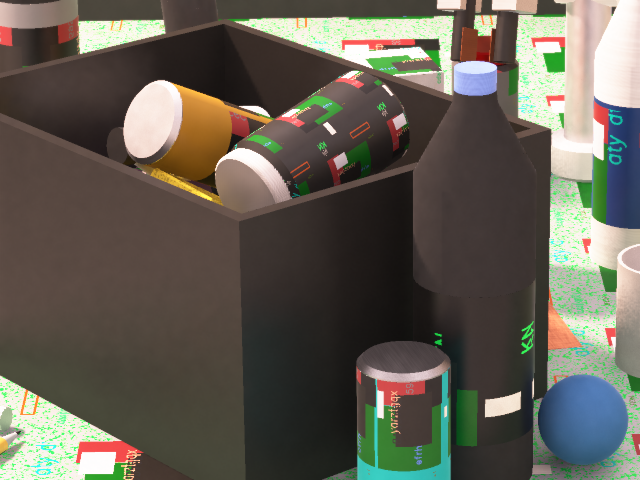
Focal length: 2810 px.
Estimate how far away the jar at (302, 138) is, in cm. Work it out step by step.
Actual size ≈ 6.9 cm
Opposite edges: (285, 112), (333, 186)
Size in pixels = sqrt((333 - 285)^2 + (186 - 112)^2) = 88 px
Distance from the camera = focal length * actual size / size in pixels = 2810 * 6.9 / 88 = 220.3 cm
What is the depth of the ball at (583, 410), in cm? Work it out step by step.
Actual size ≈ 6.5 cm
Opposite edges: (583, 375), (583, 464)
Size in pixels = 464 - 375 = 89 px
Distance from the camera = focal length * actual size / size in pixels = 2810 * 6.5 / 89 = 205.2 cm
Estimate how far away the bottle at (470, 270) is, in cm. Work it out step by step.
Actual size ≈ 8.7 cm
Opposite edges: (413, 270), (535, 270)
Size in pixels = 535 - 413 = 122 px
Distance from the camera = focal length * actual size / size in pixels = 2810 * 8.7 / 122 = 200.4 cm
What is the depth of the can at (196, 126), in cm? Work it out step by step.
Actual size ≈ 6.6 cm
Opposite edges: (179, 176), (207, 95)
Size in pixels = sqrt((207 - 179)^2 + (176 - 95)^2) = 86 px
Distance from the camera = focal length * actual size / size in pixels = 2810 * 6.6 / 86 = 215.7 cm
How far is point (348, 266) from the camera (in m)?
2.02
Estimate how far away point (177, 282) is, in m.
2.02
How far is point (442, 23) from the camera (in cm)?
316.5
